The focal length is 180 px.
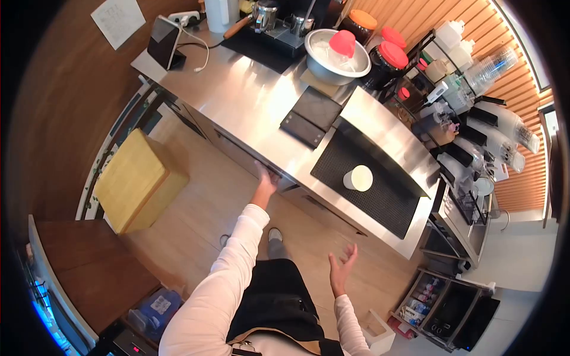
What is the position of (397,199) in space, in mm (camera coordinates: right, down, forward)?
(409, 81, 569)

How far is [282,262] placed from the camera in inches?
29.73

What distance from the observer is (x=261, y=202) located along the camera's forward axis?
0.49 meters

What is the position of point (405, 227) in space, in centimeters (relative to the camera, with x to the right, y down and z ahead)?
(44.9, 19.0, 55.2)

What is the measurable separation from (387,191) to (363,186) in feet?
0.57

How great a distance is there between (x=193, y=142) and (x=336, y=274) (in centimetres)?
125.6

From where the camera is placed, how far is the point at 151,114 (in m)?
1.00

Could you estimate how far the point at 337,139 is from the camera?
56.3cm

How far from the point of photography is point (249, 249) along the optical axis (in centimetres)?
35.0

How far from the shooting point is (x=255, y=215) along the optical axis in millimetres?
430

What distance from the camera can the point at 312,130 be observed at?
530 mm

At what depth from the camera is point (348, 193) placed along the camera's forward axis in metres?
0.54

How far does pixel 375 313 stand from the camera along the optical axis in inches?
48.35

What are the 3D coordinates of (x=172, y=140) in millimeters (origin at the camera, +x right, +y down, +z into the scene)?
(-868, -278, 1197)
